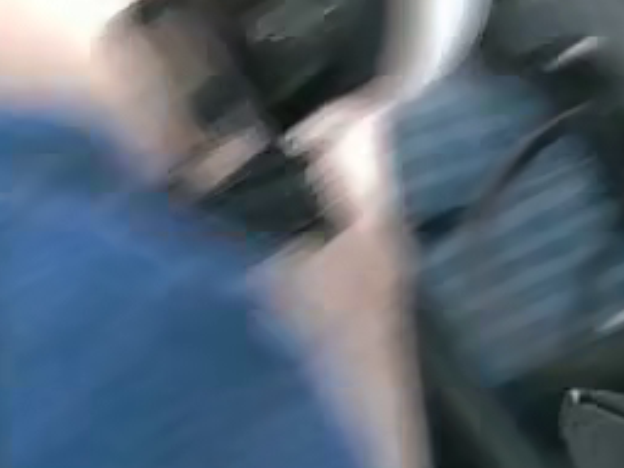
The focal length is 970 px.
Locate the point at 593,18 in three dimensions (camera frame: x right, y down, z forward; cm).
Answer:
(5.8, -4.4, 21.8)

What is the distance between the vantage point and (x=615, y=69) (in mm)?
241

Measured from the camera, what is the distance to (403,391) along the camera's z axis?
26.1cm

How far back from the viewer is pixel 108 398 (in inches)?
5.37

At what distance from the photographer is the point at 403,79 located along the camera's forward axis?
187 mm

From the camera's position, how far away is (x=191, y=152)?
0.597ft

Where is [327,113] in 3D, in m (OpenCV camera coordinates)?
(0.002, -0.021, 0.180)

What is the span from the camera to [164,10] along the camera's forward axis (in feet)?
0.621

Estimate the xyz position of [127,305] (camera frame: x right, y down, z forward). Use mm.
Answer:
(-28, 11, 146)

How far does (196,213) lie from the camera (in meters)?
0.170

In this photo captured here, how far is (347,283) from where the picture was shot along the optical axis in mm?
272

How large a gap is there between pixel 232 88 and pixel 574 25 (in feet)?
0.282

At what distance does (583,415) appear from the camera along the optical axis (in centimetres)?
10.9
